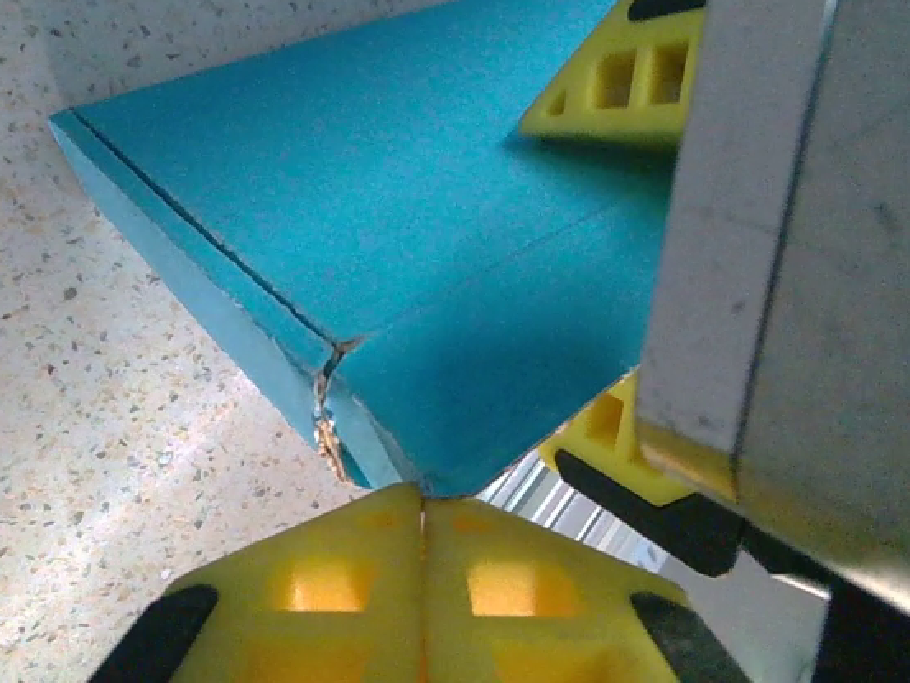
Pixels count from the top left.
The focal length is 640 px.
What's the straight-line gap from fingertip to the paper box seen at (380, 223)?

5.6 centimeters

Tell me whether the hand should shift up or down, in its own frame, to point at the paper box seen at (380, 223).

up

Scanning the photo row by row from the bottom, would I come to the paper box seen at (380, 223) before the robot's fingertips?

no

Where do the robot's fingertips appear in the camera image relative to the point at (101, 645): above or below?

above

